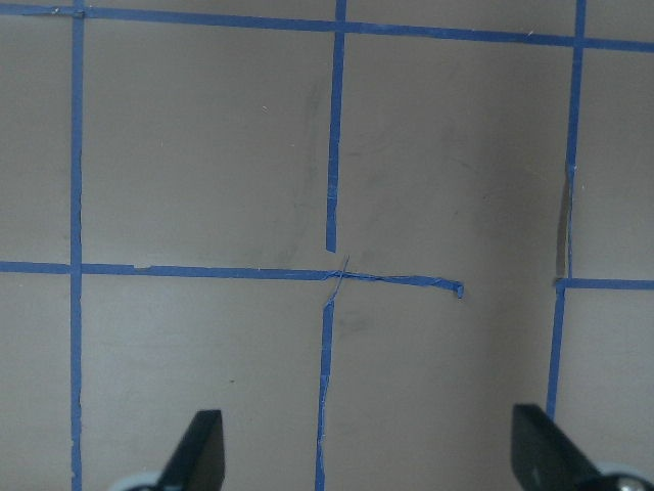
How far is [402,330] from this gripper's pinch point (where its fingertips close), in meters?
0.333

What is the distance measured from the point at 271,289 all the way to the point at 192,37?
0.253 metres

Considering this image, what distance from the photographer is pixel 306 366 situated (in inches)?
19.07

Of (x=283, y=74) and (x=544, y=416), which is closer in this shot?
(x=544, y=416)

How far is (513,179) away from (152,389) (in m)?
0.420

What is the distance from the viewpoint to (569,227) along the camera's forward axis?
0.486 m

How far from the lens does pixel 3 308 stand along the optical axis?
0.463 meters

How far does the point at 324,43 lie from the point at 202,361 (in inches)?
13.18

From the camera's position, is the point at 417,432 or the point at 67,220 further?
the point at 417,432

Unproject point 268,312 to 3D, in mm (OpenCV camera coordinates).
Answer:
(-61, 67, 477)

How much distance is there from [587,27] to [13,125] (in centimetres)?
56.3

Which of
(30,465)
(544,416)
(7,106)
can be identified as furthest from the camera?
(30,465)

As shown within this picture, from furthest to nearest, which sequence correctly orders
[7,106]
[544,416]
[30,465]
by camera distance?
[30,465]
[7,106]
[544,416]

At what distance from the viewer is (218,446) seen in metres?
0.139

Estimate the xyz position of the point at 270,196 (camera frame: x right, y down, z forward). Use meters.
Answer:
(-0.058, -0.048, 0.467)

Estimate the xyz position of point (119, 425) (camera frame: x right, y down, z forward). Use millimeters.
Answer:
(-213, 182, 481)

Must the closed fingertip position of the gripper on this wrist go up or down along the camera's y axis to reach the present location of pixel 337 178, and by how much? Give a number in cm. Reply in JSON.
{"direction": "up", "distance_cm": 12.4}

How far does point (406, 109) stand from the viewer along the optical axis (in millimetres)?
466

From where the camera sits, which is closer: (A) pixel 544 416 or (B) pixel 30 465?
(A) pixel 544 416

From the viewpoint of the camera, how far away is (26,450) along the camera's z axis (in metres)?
0.479

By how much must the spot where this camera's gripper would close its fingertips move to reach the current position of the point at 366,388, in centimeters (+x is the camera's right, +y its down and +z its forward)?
(2.7, 8.9, 33.0)

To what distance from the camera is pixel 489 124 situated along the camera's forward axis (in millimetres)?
472

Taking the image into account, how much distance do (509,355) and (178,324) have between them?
1.117ft

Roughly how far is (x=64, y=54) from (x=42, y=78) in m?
0.031

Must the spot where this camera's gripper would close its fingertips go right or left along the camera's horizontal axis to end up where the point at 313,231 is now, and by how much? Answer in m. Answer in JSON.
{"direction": "left", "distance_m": 0.028}

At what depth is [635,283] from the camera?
49.5cm

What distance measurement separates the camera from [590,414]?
0.505 meters
